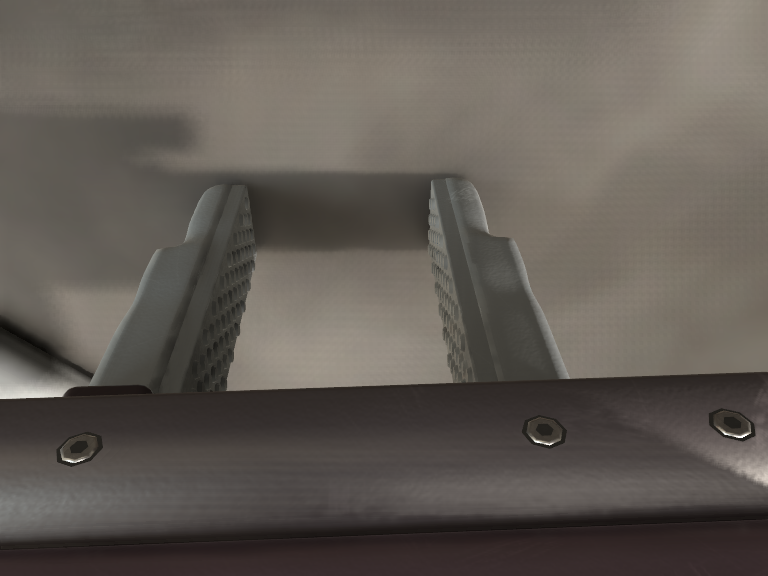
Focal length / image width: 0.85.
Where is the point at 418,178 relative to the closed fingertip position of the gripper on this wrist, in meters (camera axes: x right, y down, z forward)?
(0.019, -0.009, -0.005)

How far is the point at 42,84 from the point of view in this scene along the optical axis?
14.3cm

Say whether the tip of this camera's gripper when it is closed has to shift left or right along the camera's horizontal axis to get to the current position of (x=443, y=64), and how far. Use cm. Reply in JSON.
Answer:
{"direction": "right", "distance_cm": 2.3}

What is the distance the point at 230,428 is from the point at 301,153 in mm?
93

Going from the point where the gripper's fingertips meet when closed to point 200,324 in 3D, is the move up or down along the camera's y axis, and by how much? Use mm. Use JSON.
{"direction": "down", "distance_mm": 24}

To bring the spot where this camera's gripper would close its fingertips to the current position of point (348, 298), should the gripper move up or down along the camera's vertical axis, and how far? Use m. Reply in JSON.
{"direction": "down", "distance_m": 0.020}

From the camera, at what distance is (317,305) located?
0.18m

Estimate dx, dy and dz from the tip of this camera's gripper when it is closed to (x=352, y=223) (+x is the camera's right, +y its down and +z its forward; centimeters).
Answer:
(0.3, 0.1, 0.2)

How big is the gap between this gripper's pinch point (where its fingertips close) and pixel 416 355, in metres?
0.05

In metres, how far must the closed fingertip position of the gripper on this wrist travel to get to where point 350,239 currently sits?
0.007

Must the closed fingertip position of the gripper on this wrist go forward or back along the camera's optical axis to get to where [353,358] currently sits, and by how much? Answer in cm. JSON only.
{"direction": "forward", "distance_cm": 2.6}

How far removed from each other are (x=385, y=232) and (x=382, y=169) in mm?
17

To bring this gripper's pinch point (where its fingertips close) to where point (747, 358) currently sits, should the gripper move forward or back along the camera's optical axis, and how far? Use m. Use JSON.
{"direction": "forward", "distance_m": 0.031}

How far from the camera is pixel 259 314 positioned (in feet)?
0.59

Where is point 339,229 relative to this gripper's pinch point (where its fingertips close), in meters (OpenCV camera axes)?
(-0.001, 0.003, 0.003)

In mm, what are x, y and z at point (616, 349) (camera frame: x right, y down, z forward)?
(67, 18, 190)

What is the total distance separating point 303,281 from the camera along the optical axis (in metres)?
0.17

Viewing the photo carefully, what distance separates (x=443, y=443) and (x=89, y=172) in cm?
12.1

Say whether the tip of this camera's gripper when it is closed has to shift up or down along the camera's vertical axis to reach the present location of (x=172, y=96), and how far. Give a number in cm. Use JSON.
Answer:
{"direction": "up", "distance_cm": 2.5}

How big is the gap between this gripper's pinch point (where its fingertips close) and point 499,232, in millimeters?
40
